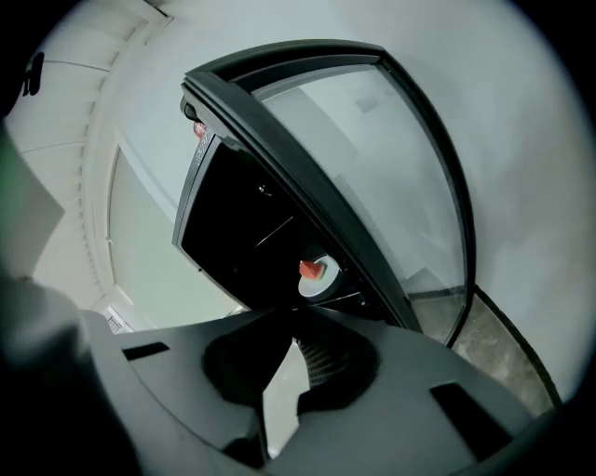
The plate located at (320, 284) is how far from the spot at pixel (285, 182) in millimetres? about 353 millimetres
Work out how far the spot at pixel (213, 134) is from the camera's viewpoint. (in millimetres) about 141 millimetres
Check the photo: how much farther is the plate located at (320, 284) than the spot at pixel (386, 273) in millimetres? about 262 millimetres
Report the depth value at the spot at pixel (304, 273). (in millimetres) about 446 millimetres
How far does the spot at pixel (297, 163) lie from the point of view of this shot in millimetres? about 92 millimetres
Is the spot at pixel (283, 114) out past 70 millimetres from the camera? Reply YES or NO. YES
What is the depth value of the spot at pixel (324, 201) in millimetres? about 99 millimetres
